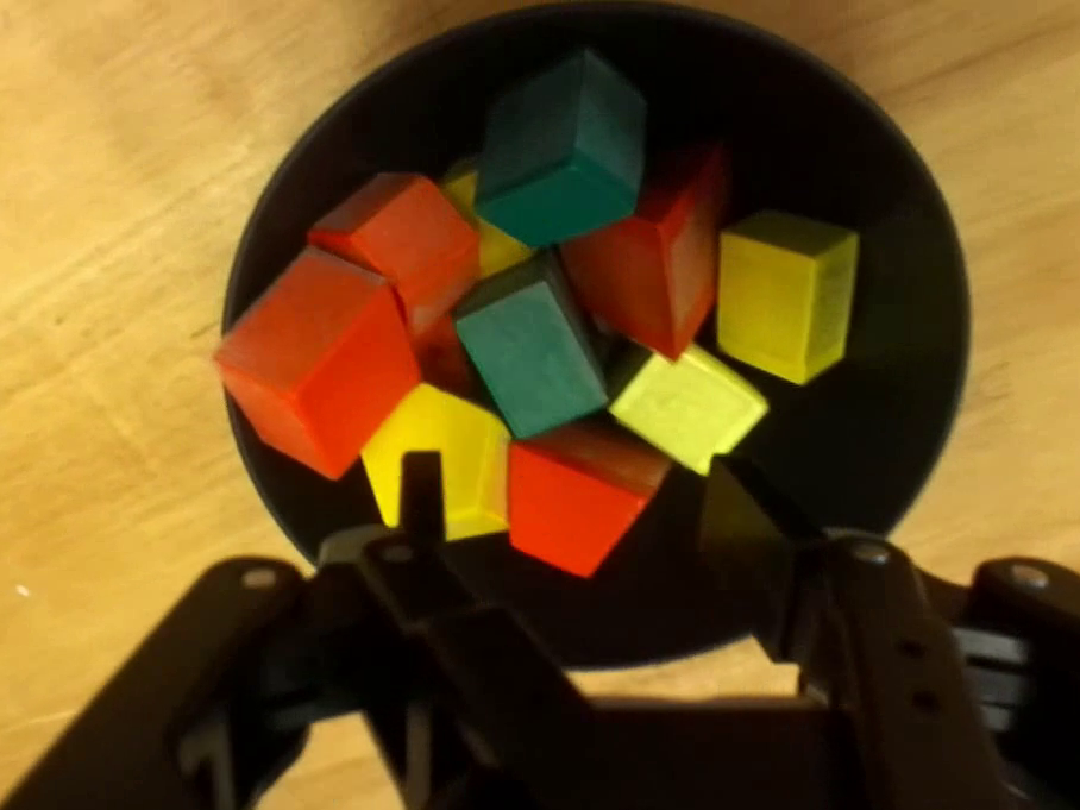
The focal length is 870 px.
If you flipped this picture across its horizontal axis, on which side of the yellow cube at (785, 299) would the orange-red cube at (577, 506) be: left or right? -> Left
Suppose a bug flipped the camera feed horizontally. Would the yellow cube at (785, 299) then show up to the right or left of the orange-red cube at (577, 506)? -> Left
